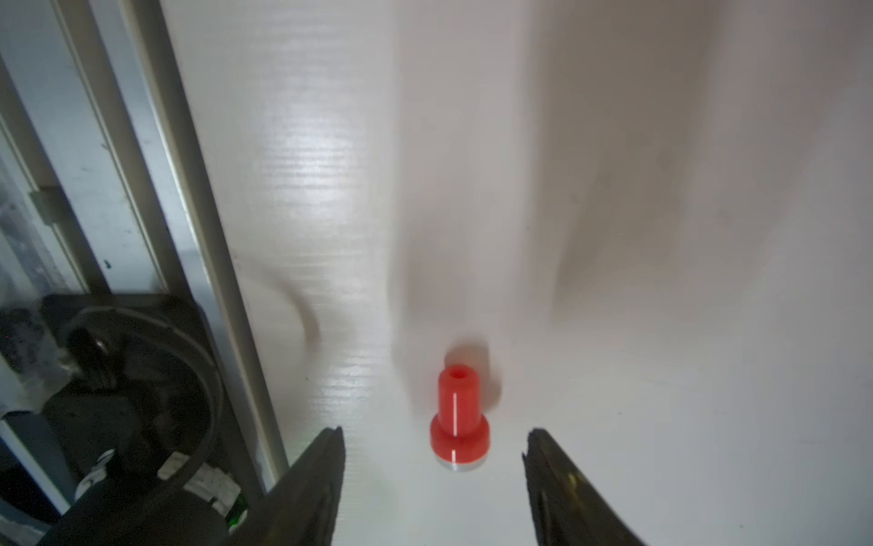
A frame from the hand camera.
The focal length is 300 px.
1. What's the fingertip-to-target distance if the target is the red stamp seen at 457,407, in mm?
28
